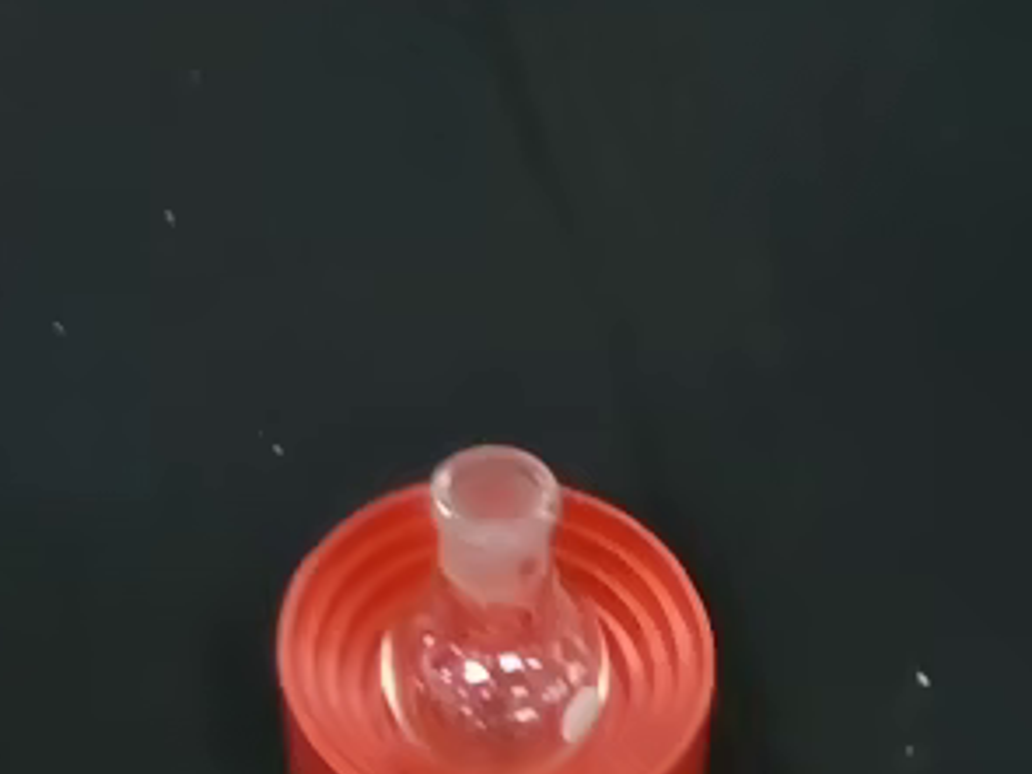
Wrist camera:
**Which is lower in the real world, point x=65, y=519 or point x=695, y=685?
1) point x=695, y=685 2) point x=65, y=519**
2

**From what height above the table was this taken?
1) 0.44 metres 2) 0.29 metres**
1

